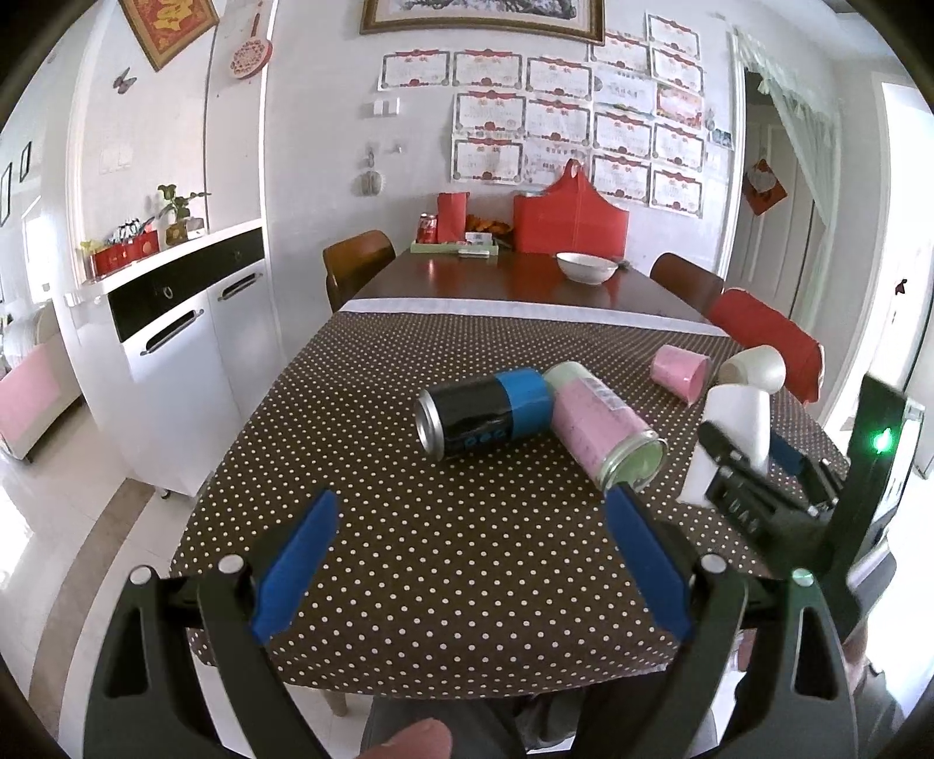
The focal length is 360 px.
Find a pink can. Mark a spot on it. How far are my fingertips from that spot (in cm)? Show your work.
Where the fingertips would meet: pixel (468, 484), depth ≈ 13.1 cm
Pink can: pixel (602, 427), depth ≈ 27.6 cm
Forward = object depth - fingertip depth = 27.6 - 13.1 = 14.5 cm
Right of the fingertips ≈ 10.7 cm
Down from the fingertips ≈ -0.5 cm
Total distance = √(forward² + right² + down²) = √(14.5² + 10.7² + (-0.5)²) = 18.0 cm
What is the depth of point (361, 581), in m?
0.213
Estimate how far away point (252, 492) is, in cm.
26.6
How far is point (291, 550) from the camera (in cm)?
7.6
